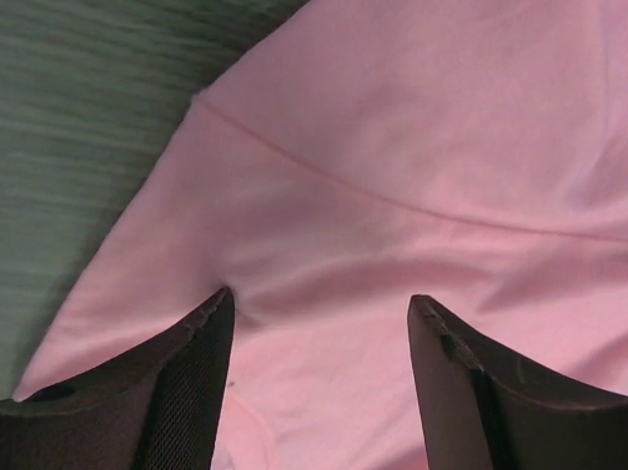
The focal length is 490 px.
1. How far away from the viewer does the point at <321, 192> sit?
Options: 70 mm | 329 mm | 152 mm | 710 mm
152 mm
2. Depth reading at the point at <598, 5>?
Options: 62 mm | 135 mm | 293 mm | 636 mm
135 mm
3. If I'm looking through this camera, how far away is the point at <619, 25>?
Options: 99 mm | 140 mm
140 mm
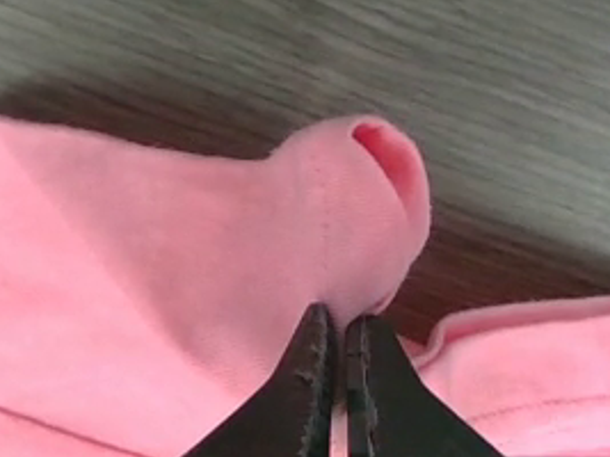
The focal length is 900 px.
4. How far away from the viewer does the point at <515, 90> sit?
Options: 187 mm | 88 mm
187 mm
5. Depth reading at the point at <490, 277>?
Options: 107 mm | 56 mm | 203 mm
203 mm
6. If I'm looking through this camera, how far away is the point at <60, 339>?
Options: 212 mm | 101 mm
212 mm
